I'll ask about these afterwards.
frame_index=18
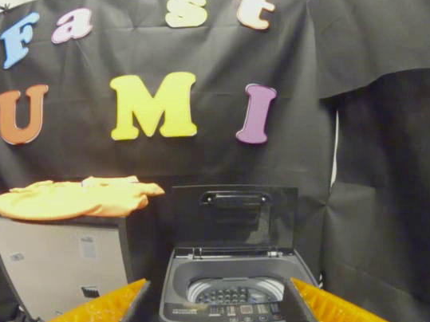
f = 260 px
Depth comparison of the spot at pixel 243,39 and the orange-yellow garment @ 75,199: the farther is the spot at pixel 243,39.
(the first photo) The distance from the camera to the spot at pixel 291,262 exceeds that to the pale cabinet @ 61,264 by 9.3 in.
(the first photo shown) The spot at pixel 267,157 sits 43.8 in from the camera.
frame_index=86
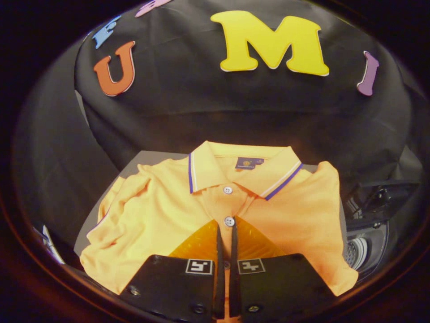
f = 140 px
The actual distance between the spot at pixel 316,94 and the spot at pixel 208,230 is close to 22.0 in.
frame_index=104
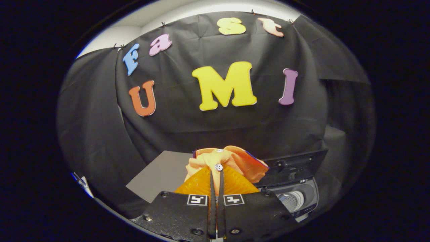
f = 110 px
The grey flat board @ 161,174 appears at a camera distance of 10.6 in.
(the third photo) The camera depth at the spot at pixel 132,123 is 30.1 in.
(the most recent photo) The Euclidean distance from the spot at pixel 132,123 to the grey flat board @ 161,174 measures 31.8 in.
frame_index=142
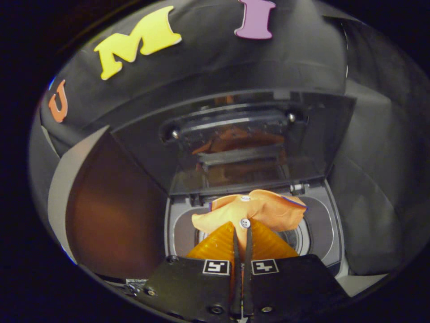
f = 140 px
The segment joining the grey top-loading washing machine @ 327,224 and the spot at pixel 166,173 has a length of 13.2 in.
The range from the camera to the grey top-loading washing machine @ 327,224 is 7.7 in.
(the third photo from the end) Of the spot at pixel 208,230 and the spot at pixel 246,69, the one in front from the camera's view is the spot at pixel 208,230.
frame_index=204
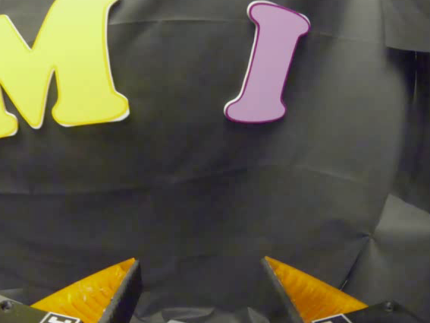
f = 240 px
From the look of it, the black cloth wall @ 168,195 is 19.1 in from the camera.
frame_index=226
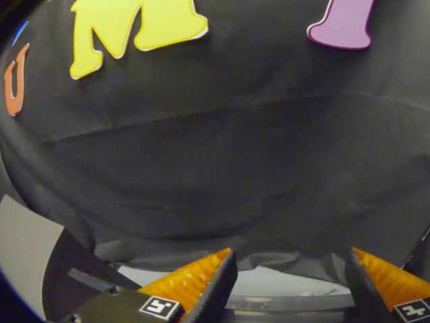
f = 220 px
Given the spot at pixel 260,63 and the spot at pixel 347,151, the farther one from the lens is the spot at pixel 347,151.
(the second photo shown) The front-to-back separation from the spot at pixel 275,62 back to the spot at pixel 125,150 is 15.7 in.
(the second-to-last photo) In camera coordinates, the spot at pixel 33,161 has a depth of 15.4 in.
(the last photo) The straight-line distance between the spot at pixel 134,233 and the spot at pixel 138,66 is 26.4 in.
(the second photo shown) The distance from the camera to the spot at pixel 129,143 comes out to 26.9 in.
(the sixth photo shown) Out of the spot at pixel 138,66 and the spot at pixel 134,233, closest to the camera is the spot at pixel 138,66.
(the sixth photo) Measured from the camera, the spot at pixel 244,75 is 14.1 in away.
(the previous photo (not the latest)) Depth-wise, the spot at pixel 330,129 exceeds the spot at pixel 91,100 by 3.8 in.
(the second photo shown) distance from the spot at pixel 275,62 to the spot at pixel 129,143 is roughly 30.9 in
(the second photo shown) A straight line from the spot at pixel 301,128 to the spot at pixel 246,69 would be 13.0 in long.
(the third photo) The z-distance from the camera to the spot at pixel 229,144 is 29.8 in.
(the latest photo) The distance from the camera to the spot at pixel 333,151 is 16.4 in.
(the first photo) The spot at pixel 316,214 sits 42.5 in from the camera.
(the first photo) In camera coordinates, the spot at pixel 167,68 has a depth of 40.2 in.
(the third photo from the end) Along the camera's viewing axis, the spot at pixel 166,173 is 9.7 in out.
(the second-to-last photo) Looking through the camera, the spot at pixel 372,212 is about 20.1 in away.
